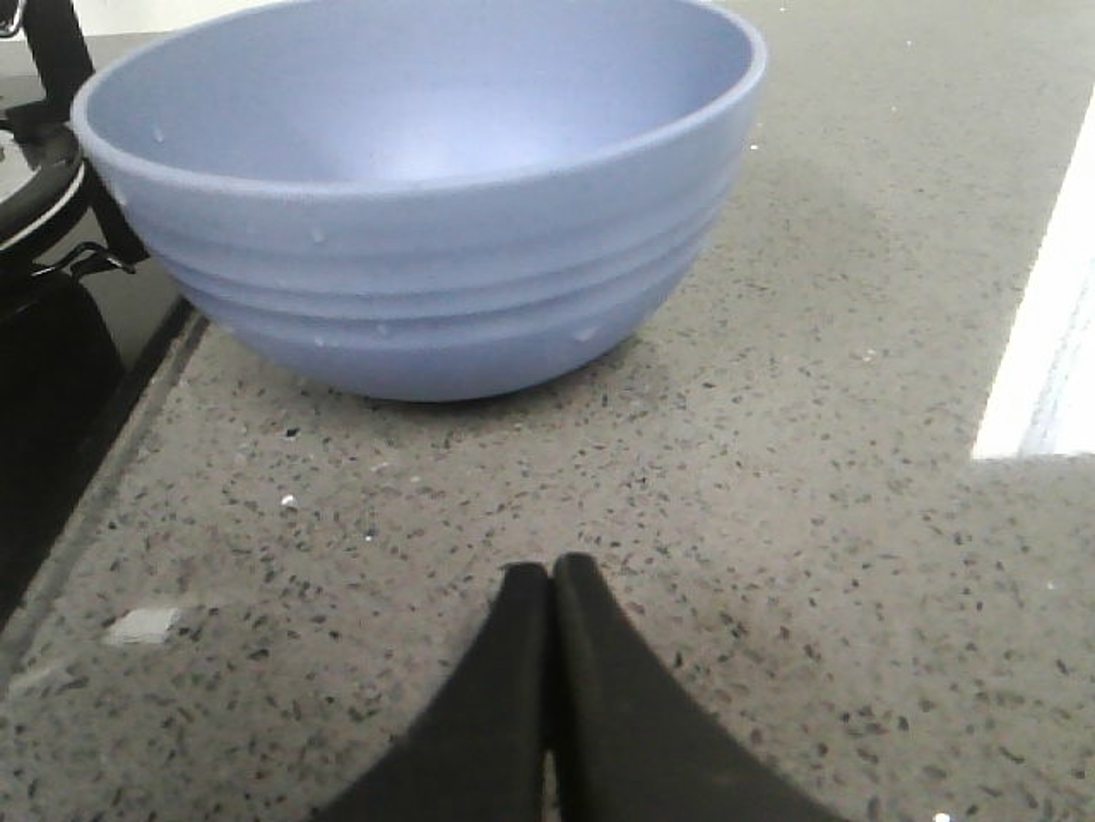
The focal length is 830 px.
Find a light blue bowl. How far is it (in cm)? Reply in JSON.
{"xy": [430, 206], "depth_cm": 13.2}
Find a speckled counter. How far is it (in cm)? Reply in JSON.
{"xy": [770, 516], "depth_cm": 17.4}
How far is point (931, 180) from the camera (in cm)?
30.2
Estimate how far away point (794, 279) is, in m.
0.250
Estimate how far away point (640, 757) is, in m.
0.069
